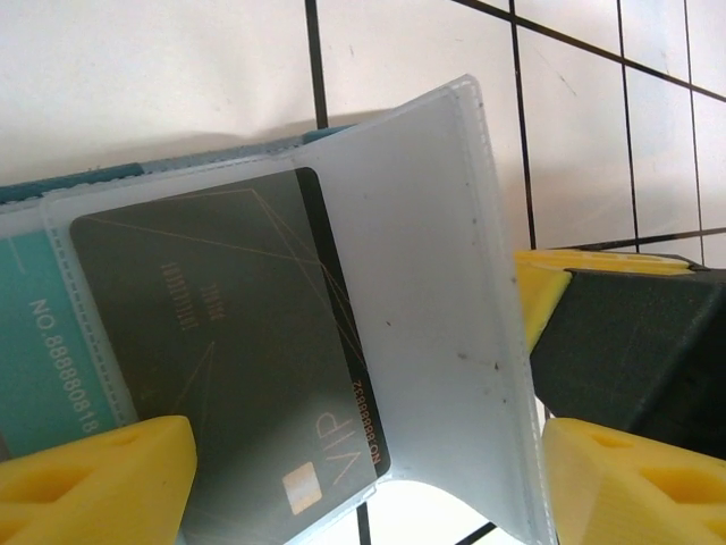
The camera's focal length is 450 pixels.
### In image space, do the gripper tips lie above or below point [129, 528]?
above

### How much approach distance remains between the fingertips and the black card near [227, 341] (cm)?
1.7

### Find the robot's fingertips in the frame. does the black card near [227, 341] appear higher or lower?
higher

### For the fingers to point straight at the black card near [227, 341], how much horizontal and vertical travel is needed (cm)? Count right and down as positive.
(-3.2, -1.3)

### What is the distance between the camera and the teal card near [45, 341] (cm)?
8.4

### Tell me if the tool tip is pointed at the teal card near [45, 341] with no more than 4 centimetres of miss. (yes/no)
no

